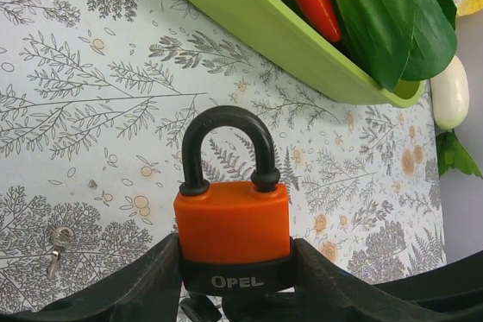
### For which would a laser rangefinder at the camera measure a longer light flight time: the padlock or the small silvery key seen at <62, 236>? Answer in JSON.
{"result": "the small silvery key"}

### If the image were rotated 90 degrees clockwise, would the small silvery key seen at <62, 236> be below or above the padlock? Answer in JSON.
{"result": "above"}

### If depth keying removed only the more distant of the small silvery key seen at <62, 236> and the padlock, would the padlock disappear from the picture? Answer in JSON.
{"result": "no"}

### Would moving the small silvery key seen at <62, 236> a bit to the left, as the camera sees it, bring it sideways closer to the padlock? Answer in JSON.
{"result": "no"}

